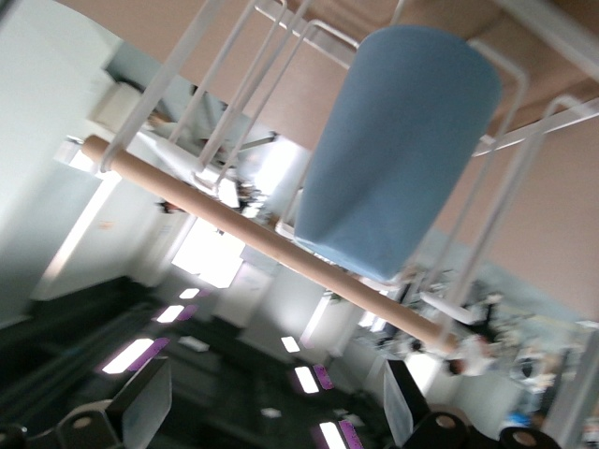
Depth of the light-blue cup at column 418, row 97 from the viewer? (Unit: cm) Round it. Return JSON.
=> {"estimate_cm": 16}
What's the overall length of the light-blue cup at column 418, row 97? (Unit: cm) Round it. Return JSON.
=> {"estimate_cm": 12}
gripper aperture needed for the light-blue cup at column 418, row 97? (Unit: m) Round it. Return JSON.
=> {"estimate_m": 0.07}
